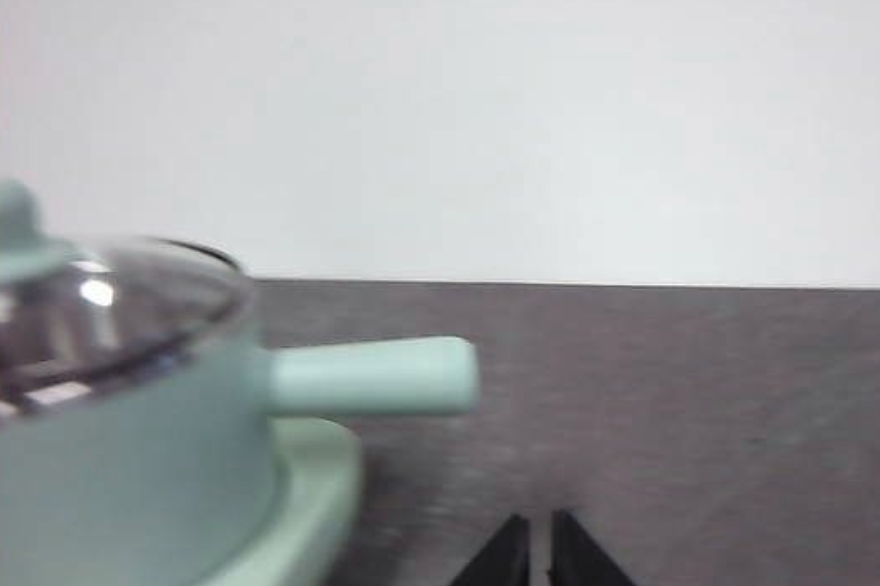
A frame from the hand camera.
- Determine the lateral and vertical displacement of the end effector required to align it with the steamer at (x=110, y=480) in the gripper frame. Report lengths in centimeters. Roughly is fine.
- It's 13 centimeters to the left and 5 centimeters down.
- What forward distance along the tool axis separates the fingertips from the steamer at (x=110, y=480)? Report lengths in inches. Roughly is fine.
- About 4 inches along the axis.
